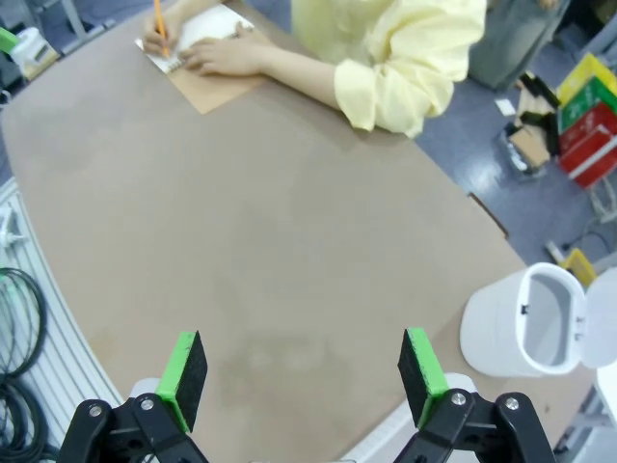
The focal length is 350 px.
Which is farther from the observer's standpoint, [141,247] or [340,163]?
[340,163]

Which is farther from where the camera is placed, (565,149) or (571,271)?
(565,149)

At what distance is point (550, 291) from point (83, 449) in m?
0.522

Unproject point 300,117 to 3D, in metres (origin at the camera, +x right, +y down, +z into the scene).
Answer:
(-0.013, -0.202, 0.554)

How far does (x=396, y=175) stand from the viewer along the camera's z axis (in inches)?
21.13

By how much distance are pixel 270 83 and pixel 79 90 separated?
0.384 metres

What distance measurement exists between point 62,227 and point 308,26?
635mm

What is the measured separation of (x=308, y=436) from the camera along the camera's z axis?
1.307 ft

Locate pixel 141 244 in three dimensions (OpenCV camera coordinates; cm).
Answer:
(-23.6, 0.6, 45.8)

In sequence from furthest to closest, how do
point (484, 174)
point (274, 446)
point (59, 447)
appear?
point (484, 174) → point (59, 447) → point (274, 446)

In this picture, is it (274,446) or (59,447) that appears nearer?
(274,446)

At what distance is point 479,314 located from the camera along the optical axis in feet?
1.386

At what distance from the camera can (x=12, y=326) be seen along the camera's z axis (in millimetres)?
510

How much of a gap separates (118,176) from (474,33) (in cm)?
61.5

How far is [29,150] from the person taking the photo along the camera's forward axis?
0.487 metres

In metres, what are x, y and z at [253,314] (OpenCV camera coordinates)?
(-0.072, 0.097, 0.445)

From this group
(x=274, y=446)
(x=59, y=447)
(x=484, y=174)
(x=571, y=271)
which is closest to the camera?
(x=274, y=446)

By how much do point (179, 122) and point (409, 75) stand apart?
37.6 centimetres

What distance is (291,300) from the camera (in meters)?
0.456

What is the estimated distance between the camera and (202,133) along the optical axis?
52.6cm

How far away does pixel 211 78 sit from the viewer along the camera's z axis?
1.854ft

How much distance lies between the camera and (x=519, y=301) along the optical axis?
34.3 cm

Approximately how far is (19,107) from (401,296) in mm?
822
